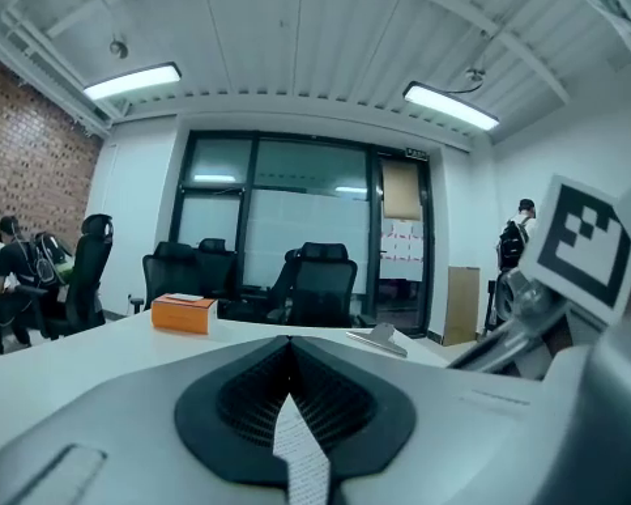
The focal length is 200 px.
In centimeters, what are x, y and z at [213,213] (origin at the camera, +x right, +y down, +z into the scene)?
(-121.8, -46.3, 212.3)

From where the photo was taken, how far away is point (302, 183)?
92.12 inches

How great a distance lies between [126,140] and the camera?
161.0 centimetres

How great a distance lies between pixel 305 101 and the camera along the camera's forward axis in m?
1.931

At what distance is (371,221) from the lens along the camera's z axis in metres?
2.463

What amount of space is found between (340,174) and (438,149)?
1485mm

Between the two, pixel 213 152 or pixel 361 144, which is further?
pixel 361 144

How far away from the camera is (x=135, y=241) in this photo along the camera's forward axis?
1.638 metres

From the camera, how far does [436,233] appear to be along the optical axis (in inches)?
98.27

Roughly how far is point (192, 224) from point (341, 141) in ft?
7.215

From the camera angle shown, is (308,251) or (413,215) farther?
(413,215)

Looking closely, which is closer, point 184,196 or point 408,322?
point 184,196

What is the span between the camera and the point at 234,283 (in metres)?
2.082

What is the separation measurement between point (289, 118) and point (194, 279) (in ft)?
6.637

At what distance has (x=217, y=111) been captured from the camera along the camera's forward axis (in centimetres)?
176.1

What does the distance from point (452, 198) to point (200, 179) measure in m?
3.264

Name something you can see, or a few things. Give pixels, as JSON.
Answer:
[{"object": "thin printed page", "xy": [299, 470]}]

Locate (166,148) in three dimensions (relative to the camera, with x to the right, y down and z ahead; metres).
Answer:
(-1.724, -1.232, 1.725)
